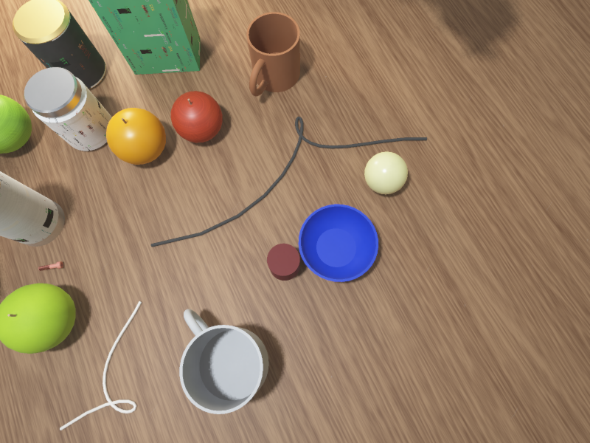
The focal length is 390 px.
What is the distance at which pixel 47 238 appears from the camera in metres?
0.529

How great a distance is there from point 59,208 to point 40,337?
7.23 inches

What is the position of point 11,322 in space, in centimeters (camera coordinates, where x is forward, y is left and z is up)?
(43.5, 31.4, -11.1)

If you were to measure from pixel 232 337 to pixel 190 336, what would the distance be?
54 mm

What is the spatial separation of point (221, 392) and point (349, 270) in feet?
0.710

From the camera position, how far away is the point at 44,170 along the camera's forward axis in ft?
1.872

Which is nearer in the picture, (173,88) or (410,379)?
(410,379)

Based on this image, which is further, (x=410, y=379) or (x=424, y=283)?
(x=424, y=283)

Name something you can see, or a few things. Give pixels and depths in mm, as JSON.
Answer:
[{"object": "cylinder", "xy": [283, 261], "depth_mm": 486}, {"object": "can", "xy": [58, 40], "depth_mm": 514}, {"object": "jar", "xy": [68, 108], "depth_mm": 489}]

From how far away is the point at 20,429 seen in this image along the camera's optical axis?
0.472 metres

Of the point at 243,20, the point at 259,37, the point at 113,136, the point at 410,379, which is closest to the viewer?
the point at 410,379

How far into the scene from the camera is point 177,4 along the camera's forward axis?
0.506 m

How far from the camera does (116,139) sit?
511 mm

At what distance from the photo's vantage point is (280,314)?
0.506 meters

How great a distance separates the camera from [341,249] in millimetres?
525

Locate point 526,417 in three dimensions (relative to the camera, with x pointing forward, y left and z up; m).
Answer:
(0.467, -0.275, -0.232)

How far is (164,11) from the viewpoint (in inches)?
19.78

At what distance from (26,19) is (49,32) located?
3.9cm
